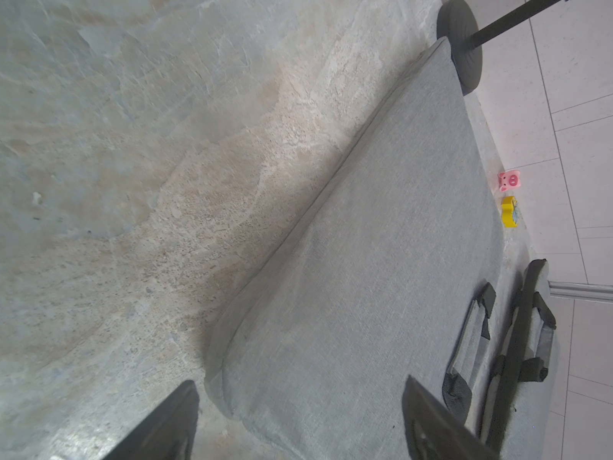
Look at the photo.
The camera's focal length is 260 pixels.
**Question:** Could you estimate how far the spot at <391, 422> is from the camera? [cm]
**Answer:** 19.7cm.

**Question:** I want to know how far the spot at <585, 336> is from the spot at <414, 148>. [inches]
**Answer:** 33.0in.

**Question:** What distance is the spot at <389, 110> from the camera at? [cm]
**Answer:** 22.3cm.

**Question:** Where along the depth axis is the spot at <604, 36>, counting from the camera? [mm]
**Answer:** 330mm.

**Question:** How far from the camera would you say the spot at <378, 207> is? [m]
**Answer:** 0.203m.

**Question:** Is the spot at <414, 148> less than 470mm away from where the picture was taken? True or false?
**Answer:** True.

